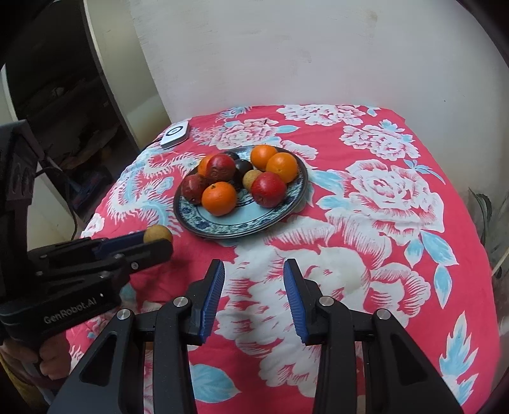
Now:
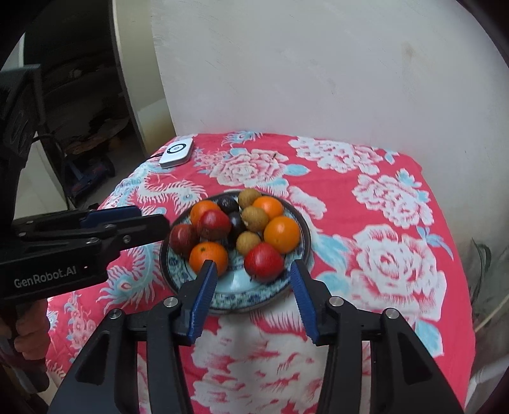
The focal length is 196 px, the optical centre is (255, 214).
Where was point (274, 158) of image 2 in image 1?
[266, 123]
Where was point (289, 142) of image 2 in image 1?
[278, 110]
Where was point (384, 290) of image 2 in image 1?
[383, 206]
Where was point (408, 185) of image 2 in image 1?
[392, 130]
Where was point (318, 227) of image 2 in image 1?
[313, 165]
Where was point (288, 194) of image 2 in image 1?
[282, 146]
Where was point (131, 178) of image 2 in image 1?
[135, 163]
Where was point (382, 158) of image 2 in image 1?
[365, 113]
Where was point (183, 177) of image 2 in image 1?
[185, 151]
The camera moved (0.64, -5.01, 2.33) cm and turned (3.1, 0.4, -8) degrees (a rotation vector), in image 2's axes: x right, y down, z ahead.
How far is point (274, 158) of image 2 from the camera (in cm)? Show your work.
Match in image 1: (266, 123)
Lens distortion: too large to triangulate
Estimated depth ≈ 31.3 cm
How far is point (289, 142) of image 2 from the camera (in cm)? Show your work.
Match in image 1: (278, 110)
Lens distortion: too large to triangulate
Estimated depth ≈ 35.1 cm
